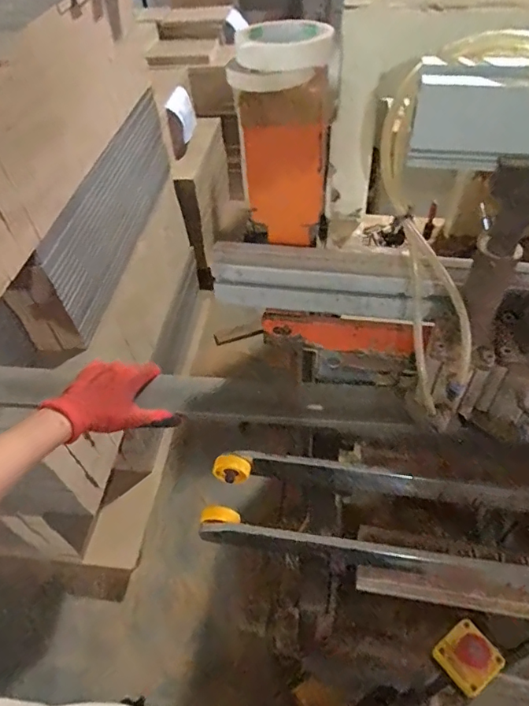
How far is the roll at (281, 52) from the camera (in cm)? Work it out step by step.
Opposite edges: (226, 66), (332, 55)
True size ≈ 10.4 cm
Size in the image = sqrt((332 - 226)^2 + (66 - 55)^2) = 107 px
Focal length ≈ 490 px
Distance = focal length * true size / size in the image = 490 * 10.4 / 107 = 47.6 cm
